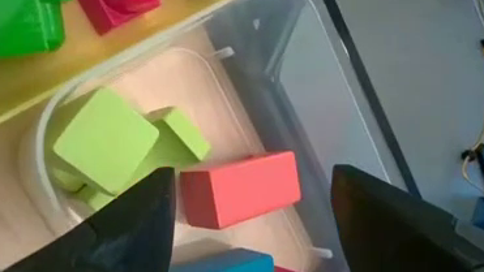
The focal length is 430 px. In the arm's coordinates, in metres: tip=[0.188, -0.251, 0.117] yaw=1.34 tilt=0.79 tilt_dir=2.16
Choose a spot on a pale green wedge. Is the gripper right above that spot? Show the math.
Pale green wedge: at (105, 141)
Spot straight below the gripper: (92, 196)
Gap right in the image ≈ -0.020 m (as if seen from straight overhead; perspective puts the point's pixel right of the landing spot)
Gap up in the image ≈ 0.018 m
Image right, in the arm's axes = (cos(yaw), sin(yaw)) = (cos(1.34), sin(1.34)) = (0.229, 0.973)
Image up, in the arm's axes = (-sin(yaw), cos(yaw)) = (-0.973, 0.229)
Move = gap right * image right + gap up * image up = -0.020 * (0.229, 0.973) + 0.018 * (-0.973, 0.229) = (-0.022, -0.015) m
Goal = tip + move = (0.188, -0.251) + (-0.022, -0.015) = (0.166, -0.266) m
Length of the move = sqrt((-0.022)^2 + (-0.015)^2) = 0.027 m
Lined up (within 0.02 m)? 0.027 >= 0.02, so no
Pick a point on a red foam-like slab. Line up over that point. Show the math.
Red foam-like slab: at (239, 189)
Spot straight below the gripper: (92, 196)
Gap right in the image ≈ 0.062 m
Gap up in the image ≈ 0.003 m
Image right, in the arm's axes = (cos(yaw), sin(yaw)) = (cos(1.34), sin(1.34)) = (0.229, 0.973)
Image up, in the arm's axes = (-sin(yaw), cos(yaw)) = (-0.973, 0.229)
Move = gap right * image right + gap up * image up = 0.062 * (0.229, 0.973) + 0.003 * (-0.973, 0.229) = (0.011, 0.061) m
Goal = tip + move = (0.188, -0.251) + (0.011, 0.061) = (0.199, -0.190) m
Length of the move = sqrt(0.011^2 + 0.061^2) = 0.062 m
Already lined up (within 0.02 m)? 0.062 >= 0.02, so no
